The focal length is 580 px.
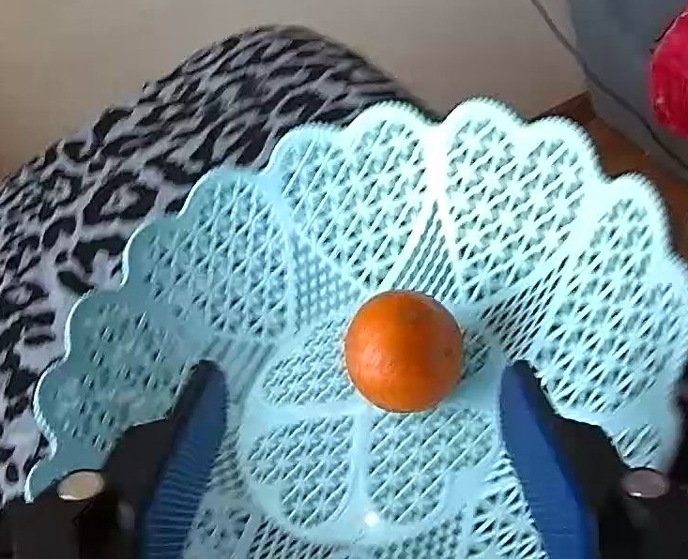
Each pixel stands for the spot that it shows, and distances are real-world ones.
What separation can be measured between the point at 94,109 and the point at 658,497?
125.5 cm

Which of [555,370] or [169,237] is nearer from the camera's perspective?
[555,370]

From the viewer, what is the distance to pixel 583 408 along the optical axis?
151mm

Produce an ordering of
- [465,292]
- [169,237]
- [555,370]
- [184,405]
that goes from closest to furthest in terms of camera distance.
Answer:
[184,405] < [555,370] < [465,292] < [169,237]

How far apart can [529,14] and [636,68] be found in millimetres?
282

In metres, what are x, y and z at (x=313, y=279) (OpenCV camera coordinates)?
(-0.013, 0.000, 0.252)

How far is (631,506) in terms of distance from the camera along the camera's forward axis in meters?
0.072

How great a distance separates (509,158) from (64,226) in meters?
0.342

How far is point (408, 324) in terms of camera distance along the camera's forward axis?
0.174 metres

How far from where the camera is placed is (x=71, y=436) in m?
0.192

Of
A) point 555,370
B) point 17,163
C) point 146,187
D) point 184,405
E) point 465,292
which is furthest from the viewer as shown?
point 17,163

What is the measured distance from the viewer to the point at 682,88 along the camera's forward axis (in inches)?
36.06

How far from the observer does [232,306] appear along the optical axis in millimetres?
250

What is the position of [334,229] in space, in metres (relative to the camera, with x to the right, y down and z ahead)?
(-0.004, -0.022, 0.251)

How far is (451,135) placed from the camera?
218 millimetres

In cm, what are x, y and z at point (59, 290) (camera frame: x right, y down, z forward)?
(-18.4, 1.0, 34.2)

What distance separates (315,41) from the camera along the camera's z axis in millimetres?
491

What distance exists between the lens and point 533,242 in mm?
194

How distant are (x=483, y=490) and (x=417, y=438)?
3.1cm

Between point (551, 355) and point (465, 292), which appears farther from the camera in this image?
point (465, 292)

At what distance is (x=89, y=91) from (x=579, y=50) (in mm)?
1134

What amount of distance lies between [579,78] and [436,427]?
137.0 centimetres
